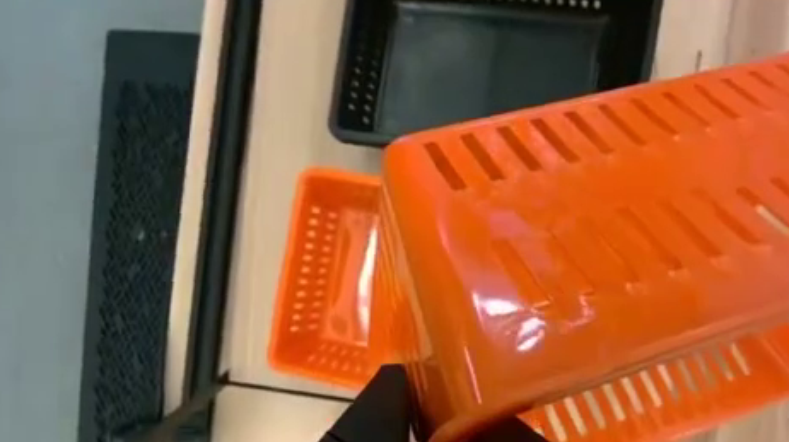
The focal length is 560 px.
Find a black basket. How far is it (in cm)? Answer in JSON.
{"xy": [465, 50], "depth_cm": 34.3}
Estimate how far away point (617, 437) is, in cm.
17.4
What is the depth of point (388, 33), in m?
0.344
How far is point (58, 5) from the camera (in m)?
1.419
